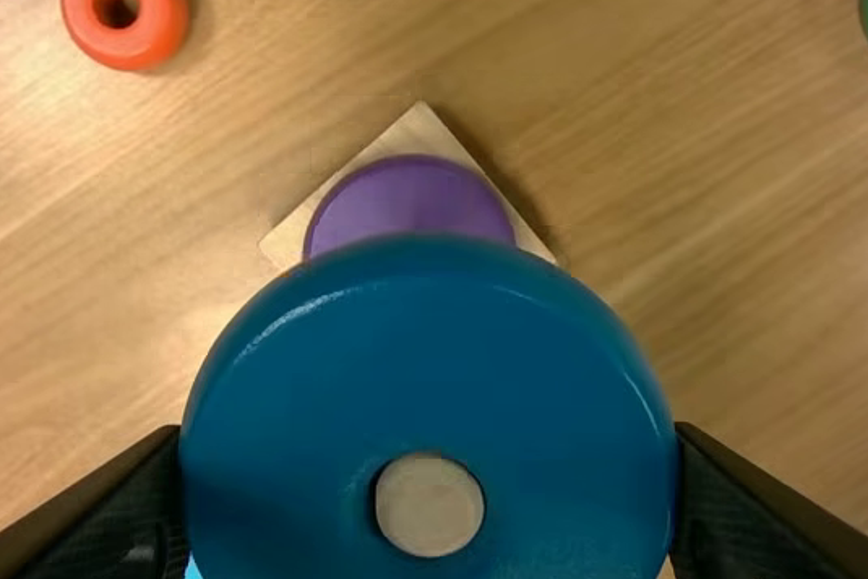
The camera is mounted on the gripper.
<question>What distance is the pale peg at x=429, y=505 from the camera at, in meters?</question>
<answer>It's about 0.082 meters away.</answer>
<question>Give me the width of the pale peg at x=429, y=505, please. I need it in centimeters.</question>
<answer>1.4 centimeters wide.</answer>
